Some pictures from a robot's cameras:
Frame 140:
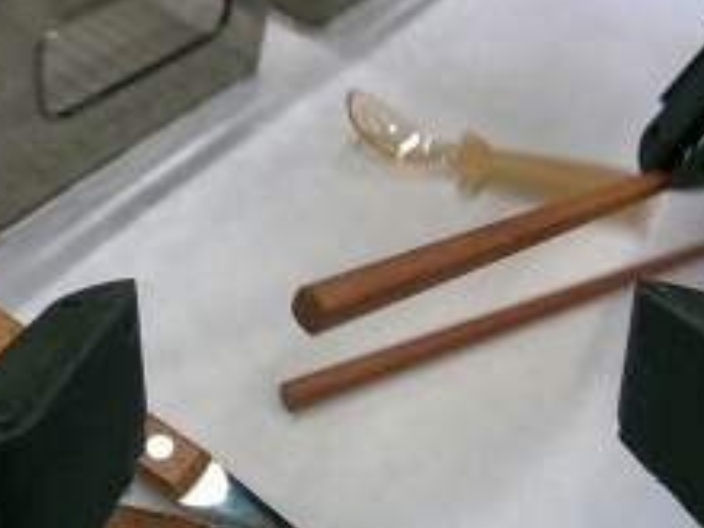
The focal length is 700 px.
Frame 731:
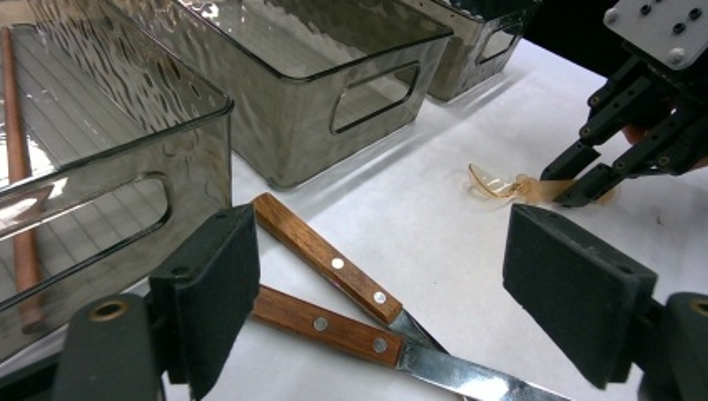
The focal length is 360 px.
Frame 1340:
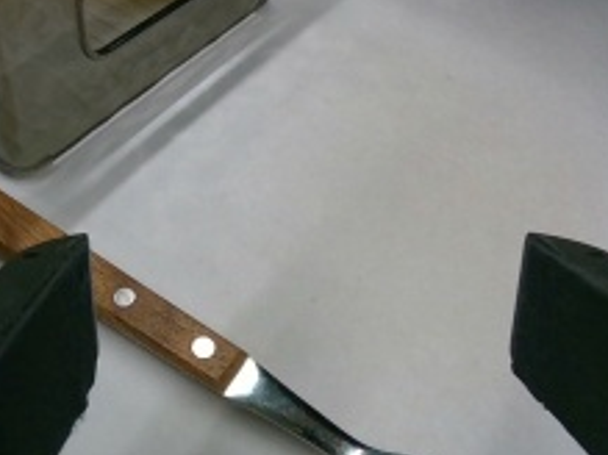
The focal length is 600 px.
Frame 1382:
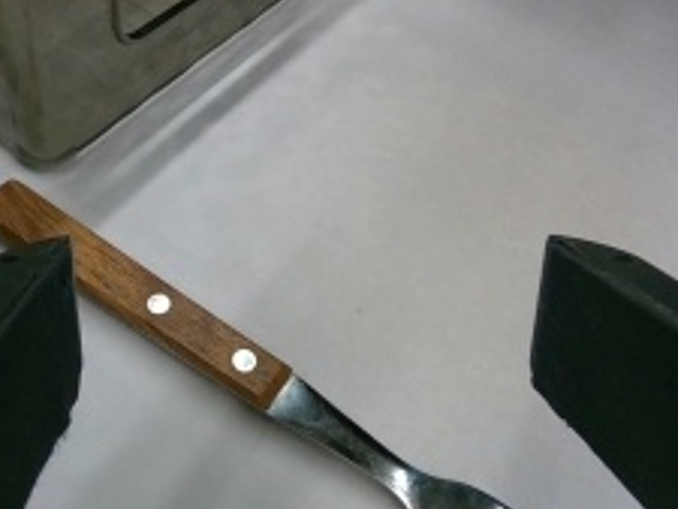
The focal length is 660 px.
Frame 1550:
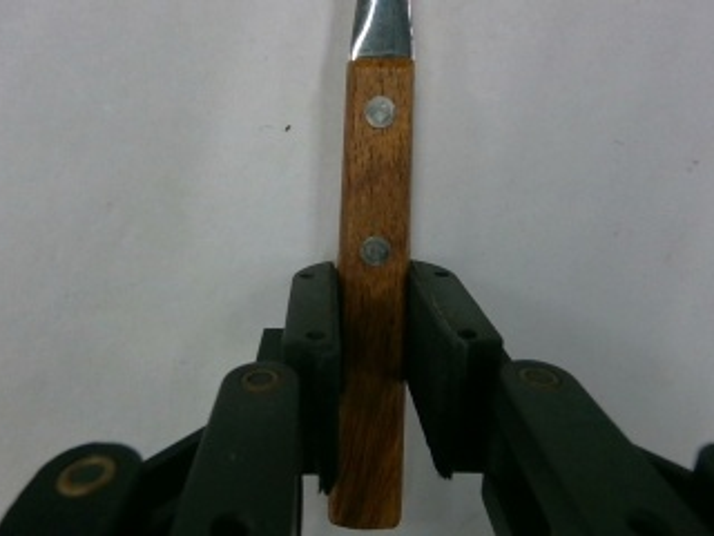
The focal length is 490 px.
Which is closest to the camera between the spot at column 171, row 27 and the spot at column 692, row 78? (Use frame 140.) spot at column 692, row 78
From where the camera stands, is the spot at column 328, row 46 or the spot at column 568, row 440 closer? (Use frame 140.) spot at column 568, row 440
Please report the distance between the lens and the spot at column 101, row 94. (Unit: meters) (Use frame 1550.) 0.10
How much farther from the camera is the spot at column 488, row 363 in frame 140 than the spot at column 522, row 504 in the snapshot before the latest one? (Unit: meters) 0.05
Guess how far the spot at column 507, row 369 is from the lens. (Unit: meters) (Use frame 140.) 0.22
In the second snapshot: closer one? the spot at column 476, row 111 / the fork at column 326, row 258 fork at column 326, row 258
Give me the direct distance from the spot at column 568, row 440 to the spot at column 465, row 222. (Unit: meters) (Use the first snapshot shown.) 0.09
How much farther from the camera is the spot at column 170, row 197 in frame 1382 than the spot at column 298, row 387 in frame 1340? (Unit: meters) 0.03
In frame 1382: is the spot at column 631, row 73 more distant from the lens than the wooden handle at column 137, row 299 yes
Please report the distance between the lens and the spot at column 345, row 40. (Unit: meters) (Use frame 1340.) 0.27
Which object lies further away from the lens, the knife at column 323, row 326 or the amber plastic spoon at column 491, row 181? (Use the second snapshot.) amber plastic spoon
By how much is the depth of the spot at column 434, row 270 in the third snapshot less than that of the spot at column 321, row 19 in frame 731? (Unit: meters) 0.13
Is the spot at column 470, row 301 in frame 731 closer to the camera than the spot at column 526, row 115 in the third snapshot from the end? yes
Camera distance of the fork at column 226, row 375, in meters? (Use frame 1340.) 0.16
